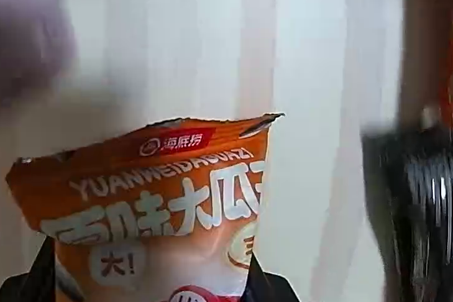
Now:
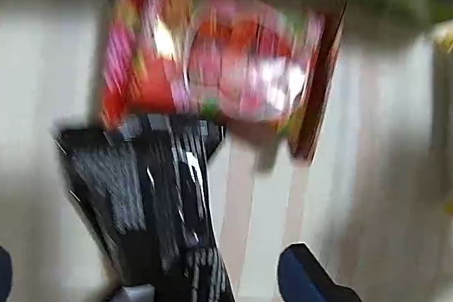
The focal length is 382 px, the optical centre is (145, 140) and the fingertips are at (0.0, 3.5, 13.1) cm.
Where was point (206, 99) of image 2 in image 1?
out of view
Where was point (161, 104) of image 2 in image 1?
out of view
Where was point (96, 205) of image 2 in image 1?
[415, 221]
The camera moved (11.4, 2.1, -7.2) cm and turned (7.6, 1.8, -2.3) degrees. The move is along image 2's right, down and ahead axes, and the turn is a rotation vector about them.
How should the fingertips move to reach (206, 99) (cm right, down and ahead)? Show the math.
In image 1: out of view, so can't triangulate
Depth ≈ 16.4 cm
Right of the camera = (x - centre x) · depth / focal length = (206 - 145) · 16.4 / 382 = 2.6 cm
Down from the camera = (y - centre y) · depth / focal length = (99 - 140) · 16.4 / 382 = -1.8 cm
Offset = (right, down, depth) - fingertips = (2.6, -1.8, 16.4) - (0.0, 3.5, 13.1) = (2.6, -5.3, 3.3) cm
Would the fingertips close on that exact spot? no
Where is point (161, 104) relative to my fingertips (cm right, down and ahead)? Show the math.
In image 1: out of view, so can't triangulate
Depth ≈ 16.5 cm
Right of the camera = (x - centre x) · depth / focal length = (161 - 145) · 16.5 / 382 = 0.7 cm
Down from the camera = (y - centre y) · depth / focal length = (104 - 140) · 16.5 / 382 = -1.6 cm
Offset = (right, down, depth) - fingertips = (0.7, -1.6, 16.5) - (0.0, 3.5, 13.1) = (0.7, -5.1, 3.4) cm
Would the fingertips close on that exact spot? no
